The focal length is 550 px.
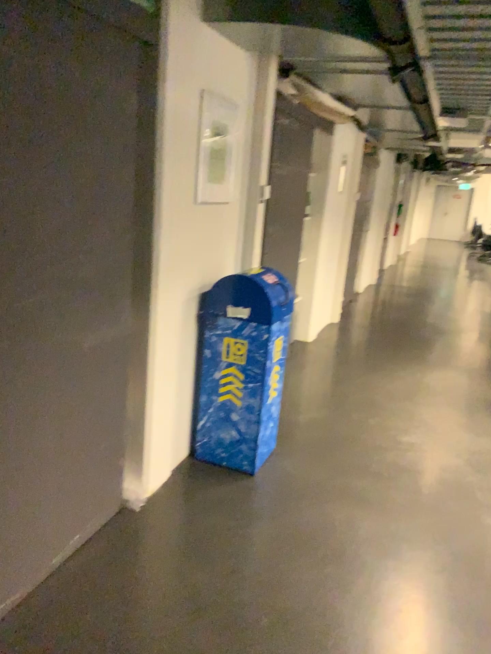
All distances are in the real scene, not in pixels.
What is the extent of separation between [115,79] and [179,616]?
197cm

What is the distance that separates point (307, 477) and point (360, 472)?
1.09 ft

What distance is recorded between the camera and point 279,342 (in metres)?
3.05

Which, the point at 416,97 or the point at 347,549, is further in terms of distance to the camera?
the point at 416,97

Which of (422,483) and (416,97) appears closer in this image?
(422,483)

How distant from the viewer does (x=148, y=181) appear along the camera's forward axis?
7.71 feet

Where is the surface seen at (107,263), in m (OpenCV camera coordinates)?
(-0.55, -0.23, 2.19)

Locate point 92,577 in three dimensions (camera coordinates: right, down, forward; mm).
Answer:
(-589, 997, 2109)

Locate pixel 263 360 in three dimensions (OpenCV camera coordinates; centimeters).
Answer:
(10, 21, 285)

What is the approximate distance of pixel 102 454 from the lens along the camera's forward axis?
239 cm

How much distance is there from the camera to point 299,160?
4.37 metres

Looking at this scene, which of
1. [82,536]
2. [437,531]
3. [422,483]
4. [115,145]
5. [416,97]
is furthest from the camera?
[416,97]

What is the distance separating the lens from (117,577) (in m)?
2.12

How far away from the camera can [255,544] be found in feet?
7.89

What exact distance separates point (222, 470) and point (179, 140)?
5.66 ft

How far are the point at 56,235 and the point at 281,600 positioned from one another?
5.20ft

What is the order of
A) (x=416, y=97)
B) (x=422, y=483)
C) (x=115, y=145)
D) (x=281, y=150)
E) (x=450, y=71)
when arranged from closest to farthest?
(x=115, y=145)
(x=450, y=71)
(x=422, y=483)
(x=416, y=97)
(x=281, y=150)

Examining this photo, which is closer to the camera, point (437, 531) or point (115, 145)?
point (115, 145)

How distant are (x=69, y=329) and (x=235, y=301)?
0.98m

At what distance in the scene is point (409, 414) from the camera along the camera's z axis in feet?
13.2

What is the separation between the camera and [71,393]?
2078 mm

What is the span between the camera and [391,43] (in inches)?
89.6

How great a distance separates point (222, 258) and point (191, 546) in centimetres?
157
